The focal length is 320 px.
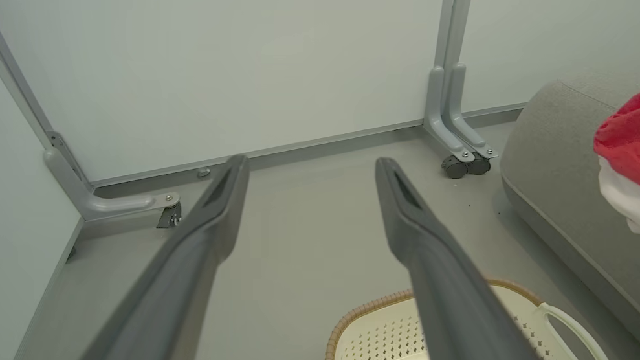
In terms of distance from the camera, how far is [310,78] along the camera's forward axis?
0.767 m

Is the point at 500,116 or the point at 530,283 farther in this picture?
the point at 500,116

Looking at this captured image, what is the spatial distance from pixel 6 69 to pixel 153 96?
0.262 m

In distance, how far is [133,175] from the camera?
79.6 centimetres

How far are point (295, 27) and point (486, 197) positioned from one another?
607mm

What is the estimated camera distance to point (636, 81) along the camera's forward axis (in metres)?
0.470

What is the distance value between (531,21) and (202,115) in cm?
90.1

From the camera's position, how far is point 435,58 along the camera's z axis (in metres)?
0.829

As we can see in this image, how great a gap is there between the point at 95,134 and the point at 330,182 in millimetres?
586

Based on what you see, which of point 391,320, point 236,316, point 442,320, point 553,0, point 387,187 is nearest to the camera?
point 442,320

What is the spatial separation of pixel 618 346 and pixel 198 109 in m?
0.907

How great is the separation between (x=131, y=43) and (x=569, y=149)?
2.705ft

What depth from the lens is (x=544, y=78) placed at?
954 mm

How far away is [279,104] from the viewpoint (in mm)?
786

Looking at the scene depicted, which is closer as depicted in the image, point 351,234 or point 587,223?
point 587,223

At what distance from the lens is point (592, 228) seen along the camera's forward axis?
1.630ft

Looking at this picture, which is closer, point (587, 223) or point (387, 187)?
point (387, 187)

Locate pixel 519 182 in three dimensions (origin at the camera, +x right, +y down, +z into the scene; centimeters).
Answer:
(38.5, 0.5, 62.7)

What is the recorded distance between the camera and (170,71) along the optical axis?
664mm

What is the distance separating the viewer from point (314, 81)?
775mm

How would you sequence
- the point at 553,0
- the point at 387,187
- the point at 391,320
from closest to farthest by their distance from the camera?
the point at 387,187 < the point at 391,320 < the point at 553,0

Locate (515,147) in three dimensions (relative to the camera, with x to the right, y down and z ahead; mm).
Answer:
(380, -64, 624)

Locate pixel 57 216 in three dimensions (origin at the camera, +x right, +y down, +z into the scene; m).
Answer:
(-0.515, 0.074, 0.592)
